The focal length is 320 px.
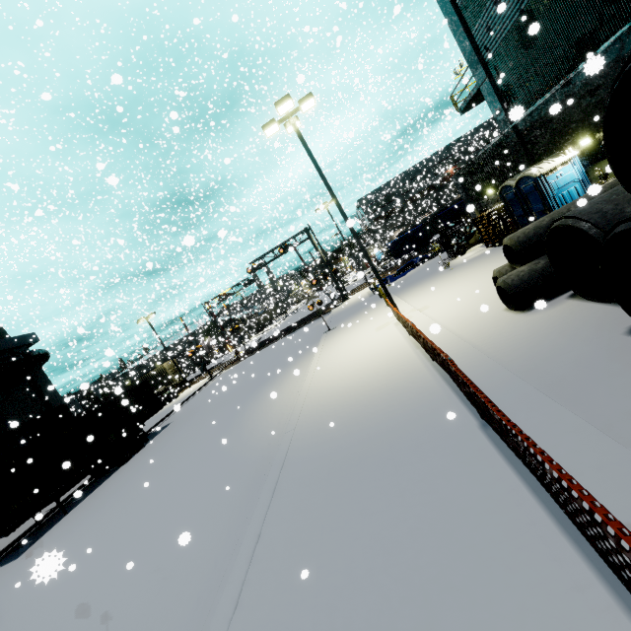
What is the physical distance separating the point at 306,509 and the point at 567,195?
568 inches

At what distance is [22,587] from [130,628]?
7631mm

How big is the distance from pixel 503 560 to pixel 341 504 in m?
2.42

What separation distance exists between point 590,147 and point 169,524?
61.1 ft

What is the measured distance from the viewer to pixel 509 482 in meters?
3.66

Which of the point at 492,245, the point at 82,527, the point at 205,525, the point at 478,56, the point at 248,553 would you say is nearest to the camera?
the point at 248,553

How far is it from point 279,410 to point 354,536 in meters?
7.94

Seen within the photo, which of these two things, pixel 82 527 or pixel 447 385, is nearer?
pixel 447 385

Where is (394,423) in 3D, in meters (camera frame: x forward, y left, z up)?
(6.18, -1.55, -2.11)

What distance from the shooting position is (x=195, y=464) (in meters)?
11.2

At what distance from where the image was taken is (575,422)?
3.94 metres

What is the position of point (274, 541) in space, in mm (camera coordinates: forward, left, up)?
(4898, 635, -3513)

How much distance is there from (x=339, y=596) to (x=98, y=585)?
23.0ft

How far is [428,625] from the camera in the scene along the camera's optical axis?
280cm

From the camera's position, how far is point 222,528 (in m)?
6.53

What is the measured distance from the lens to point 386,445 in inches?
223

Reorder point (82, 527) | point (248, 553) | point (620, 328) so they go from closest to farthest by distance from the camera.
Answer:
1. point (248, 553)
2. point (620, 328)
3. point (82, 527)

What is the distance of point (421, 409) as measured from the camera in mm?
6129

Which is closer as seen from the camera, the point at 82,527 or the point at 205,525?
the point at 205,525

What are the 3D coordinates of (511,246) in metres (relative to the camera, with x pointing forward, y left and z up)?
(9.12, -5.66, 1.98)

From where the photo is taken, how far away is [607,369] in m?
4.69

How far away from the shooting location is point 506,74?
13758 mm

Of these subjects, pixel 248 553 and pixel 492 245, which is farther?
pixel 492 245
